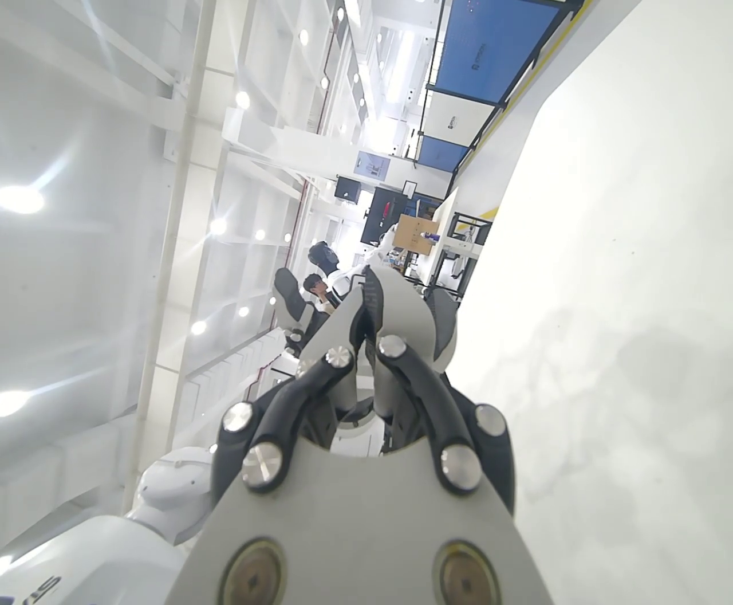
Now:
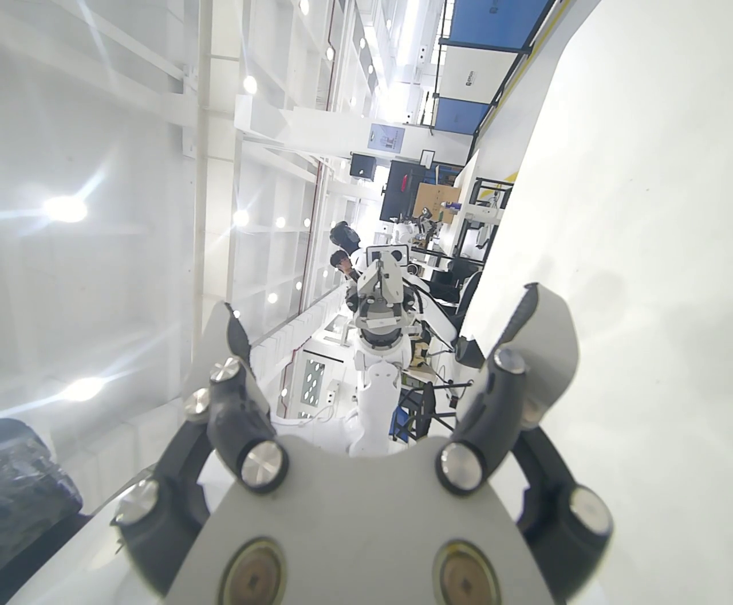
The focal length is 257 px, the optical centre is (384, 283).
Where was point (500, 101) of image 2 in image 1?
[477, 145]
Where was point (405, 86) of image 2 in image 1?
[393, 121]
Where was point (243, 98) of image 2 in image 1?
[234, 111]
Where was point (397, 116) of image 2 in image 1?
[383, 147]
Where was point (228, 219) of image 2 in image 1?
[204, 227]
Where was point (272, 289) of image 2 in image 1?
[244, 302]
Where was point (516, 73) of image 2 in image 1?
[492, 123]
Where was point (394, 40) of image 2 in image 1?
[387, 80]
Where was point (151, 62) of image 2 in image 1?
[141, 65]
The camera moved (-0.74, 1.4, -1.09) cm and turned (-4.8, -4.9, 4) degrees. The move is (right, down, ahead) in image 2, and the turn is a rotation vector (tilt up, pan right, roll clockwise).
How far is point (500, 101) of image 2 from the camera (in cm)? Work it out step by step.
Same point in image 1: (477, 145)
Lens distortion: small
With the camera's turn undone = (477, 145) rotated by (4.8, 4.9, -4) degrees = (497, 103)
Disparity in x = 497 - 500 = -3 px, too small to triangulate
Depth by eye: about 397.7 cm
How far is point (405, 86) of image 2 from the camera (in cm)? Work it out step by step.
Same point in image 1: (393, 121)
Lens distortion: small
With the camera's turn undone = (393, 121) rotated by (4.8, 4.9, -4) degrees = (403, 87)
Disparity in x = 403 - 405 = -2 px, too small to triangulate
Depth by eye: about 514.7 cm
